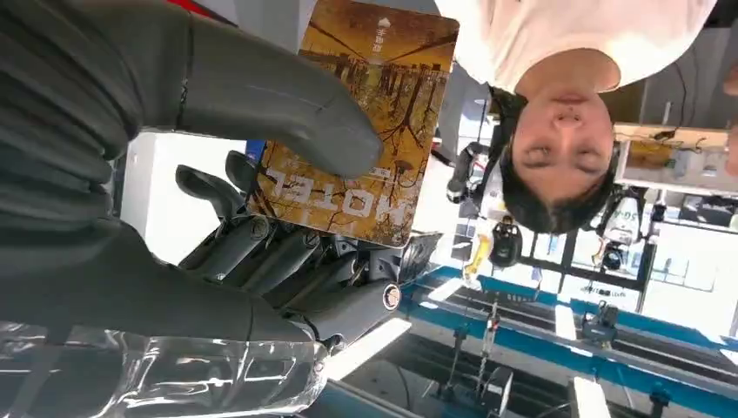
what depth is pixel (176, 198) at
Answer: 2.79 m
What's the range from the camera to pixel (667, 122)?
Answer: 1.96 m
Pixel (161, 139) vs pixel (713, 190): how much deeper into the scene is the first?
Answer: 0.59 m
